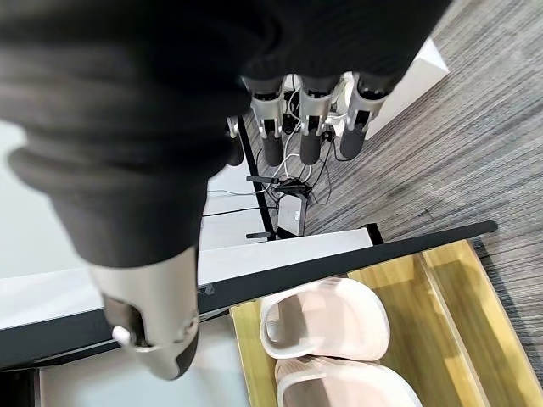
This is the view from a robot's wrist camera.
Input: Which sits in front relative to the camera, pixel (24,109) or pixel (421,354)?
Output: pixel (24,109)
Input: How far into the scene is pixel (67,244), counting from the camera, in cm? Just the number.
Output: 82.9
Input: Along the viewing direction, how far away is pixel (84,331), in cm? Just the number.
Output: 17.3
